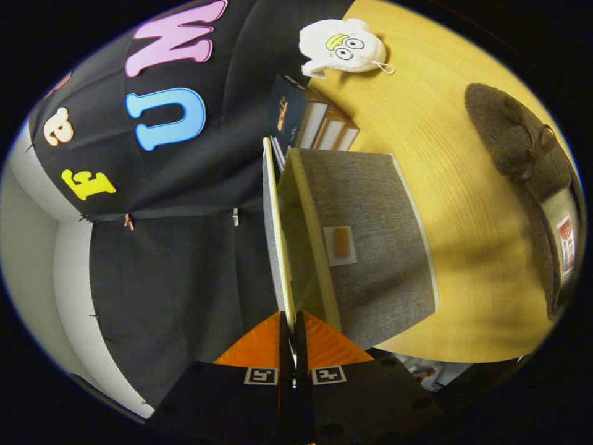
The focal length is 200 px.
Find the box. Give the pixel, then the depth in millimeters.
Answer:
(369, 247), 197 millimeters

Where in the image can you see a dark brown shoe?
(529, 173)

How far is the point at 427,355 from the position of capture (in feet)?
0.692

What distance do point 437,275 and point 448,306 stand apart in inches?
2.25

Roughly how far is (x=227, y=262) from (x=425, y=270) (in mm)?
1060

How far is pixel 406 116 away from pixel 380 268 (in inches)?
10.29

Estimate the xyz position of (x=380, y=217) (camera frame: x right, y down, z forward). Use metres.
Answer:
(0.095, -0.008, 0.217)

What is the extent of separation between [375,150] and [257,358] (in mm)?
377

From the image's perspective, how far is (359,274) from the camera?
7.19 inches

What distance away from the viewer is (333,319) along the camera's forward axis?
15.9 centimetres

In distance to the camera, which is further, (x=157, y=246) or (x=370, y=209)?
(x=157, y=246)

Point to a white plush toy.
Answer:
[341, 46]

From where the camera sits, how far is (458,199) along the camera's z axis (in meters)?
0.191

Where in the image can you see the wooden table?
(450, 185)

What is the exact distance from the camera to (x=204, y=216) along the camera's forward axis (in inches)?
46.85

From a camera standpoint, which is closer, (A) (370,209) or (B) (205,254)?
(A) (370,209)

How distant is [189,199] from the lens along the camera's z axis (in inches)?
42.10

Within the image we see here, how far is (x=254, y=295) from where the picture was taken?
1025 millimetres

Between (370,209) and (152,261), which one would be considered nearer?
(370,209)

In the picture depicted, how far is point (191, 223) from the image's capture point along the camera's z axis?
3.784 ft

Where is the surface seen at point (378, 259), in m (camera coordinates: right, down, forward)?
(0.085, 0.043, 0.196)
